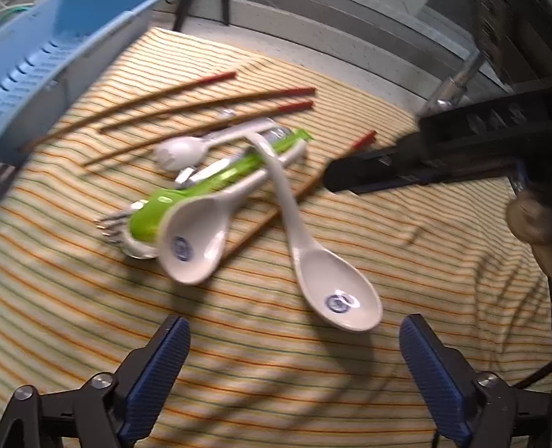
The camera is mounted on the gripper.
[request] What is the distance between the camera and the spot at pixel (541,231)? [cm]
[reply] 9.7 centimetres
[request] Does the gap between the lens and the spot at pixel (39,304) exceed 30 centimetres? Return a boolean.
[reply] false
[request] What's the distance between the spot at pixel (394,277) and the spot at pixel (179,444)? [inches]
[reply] 7.2 inches
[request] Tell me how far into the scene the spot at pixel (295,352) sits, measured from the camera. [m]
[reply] 0.166 metres
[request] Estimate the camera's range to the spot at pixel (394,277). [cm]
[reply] 21.4 centimetres
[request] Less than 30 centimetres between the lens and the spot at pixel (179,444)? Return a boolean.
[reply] true
